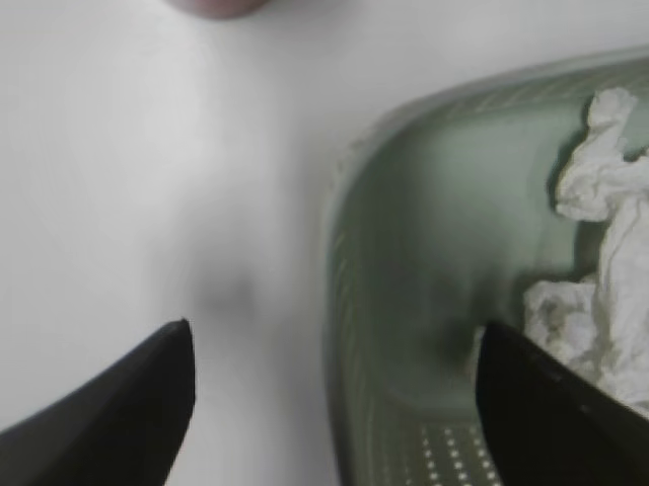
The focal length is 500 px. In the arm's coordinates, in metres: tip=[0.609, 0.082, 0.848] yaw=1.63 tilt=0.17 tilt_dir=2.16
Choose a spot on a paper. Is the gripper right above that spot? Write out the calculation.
Paper: pixel (607, 273)
Going straight down, the gripper lands at: (306, 266)
Gap right in the picture ≈ 0.105 m
Gap up in the picture ≈ 0.001 m
Picture right, in the arm's axes = (cos(yaw), sin(yaw)) = (cos(1.63), sin(1.63)) = (-0.059, 0.998)
Picture up, in the arm's axes = (-sin(yaw), cos(yaw)) = (-0.998, -0.059)
Move = gap right × picture right + gap up × picture up = 0.105 × (-0.059, 0.998) + 0.001 × (-0.998, -0.059) = (-0.007, 0.105) m
Target = tip + move = (0.609, 0.082) + (-0.007, 0.105) = (0.602, 0.187) m
Length of the move = √((-0.007)² + 0.105²) = 0.105 m
Lined up (within 0.02 m)? 0.105 ≥ 0.02, so no
